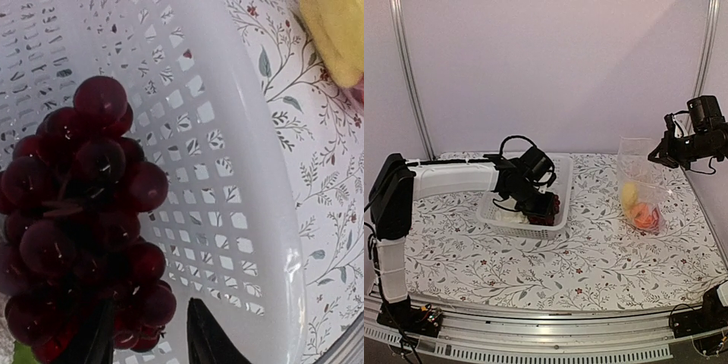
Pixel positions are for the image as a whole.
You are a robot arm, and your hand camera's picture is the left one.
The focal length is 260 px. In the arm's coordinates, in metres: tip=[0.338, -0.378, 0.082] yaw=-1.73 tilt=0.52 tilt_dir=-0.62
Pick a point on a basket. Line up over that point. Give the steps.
Basket: pixel (243, 151)
Spot straight below the gripper: (149, 307)
Offset right in the image ≈ 0.025 m
Offset up in the image ≈ 0.060 m
Image right, in the arm's axes = (cos(yaw), sin(yaw)) = (cos(-1.73), sin(-1.73)) = (-0.159, -0.987)
Image up, in the arm's axes = (-sin(yaw), cos(yaw)) = (0.987, -0.159)
Move = offset right × image right + offset up × image up = 0.025 × (-0.159, -0.987) + 0.060 × (0.987, -0.159) = (0.055, -0.034) m
Target = tip + move = (0.338, -0.378) + (0.055, -0.034) = (0.393, -0.412) m
Distance to move = √(0.055² + (-0.034)²) = 0.065 m
Lined up before moving (within 0.02 m)? 0.065 ≥ 0.02, so no
